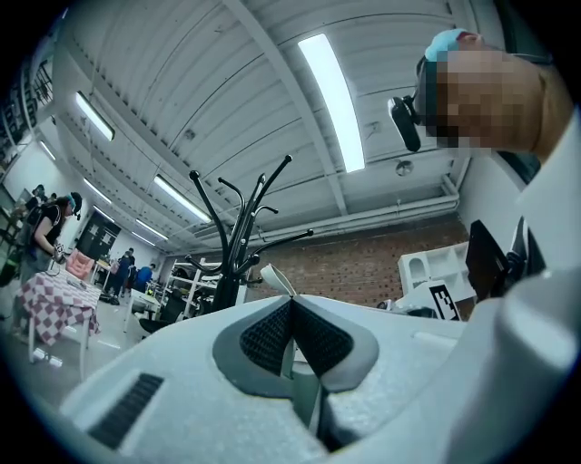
How far away from the viewer does the spot at pixel 363,282 sit? Tell me briefly.

Estimated at 5.7 ft.

How far away from the viewer does the spot at pixel 245,159 sit? Tell me briefly.

Estimated at 5.5 ft.

How far away from the viewer does the spot at pixel 208,228 sit? Tell me briefly.

Estimated at 10.0 ft.

